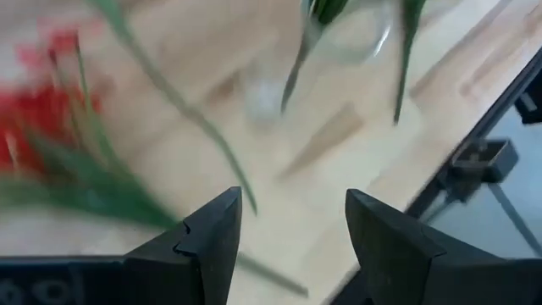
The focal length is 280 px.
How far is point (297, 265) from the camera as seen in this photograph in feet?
0.866

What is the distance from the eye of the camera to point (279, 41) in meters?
0.274

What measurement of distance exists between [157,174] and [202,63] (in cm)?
10.7

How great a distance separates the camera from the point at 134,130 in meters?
0.227

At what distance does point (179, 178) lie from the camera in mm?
235

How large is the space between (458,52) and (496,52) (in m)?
0.073

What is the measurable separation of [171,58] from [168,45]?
0.012 m

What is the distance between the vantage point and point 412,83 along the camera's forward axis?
1.063 ft

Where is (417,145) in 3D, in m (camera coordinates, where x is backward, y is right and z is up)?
(-0.320, 0.169, 0.011)

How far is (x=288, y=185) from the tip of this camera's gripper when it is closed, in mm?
157

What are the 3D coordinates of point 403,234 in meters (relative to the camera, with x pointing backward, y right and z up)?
(-0.069, 0.033, -0.020)

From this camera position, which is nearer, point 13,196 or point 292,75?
point 13,196

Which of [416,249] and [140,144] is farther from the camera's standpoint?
[140,144]

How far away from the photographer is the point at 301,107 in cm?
27.7

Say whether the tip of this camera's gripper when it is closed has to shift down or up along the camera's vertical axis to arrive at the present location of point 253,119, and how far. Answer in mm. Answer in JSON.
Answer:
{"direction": "up", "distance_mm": 53}

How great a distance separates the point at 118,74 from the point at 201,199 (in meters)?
0.125

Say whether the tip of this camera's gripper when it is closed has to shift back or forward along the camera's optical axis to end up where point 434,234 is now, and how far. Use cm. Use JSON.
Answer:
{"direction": "back", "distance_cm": 4.0}

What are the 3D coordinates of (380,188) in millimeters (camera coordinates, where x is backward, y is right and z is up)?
(-300, 118, -37)

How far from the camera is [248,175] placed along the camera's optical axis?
25.4 cm

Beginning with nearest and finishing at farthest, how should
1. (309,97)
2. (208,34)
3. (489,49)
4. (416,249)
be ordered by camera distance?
(416,249)
(208,34)
(309,97)
(489,49)

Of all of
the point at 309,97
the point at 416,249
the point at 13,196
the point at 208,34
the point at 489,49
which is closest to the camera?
the point at 416,249

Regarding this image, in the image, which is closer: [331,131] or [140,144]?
[140,144]

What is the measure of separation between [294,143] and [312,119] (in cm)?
3.2

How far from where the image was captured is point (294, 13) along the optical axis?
0.282 meters

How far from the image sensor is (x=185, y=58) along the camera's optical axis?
24.4 cm

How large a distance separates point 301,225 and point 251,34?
19.2cm

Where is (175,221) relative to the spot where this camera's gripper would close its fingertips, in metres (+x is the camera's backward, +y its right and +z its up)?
(-0.123, -0.092, -0.038)
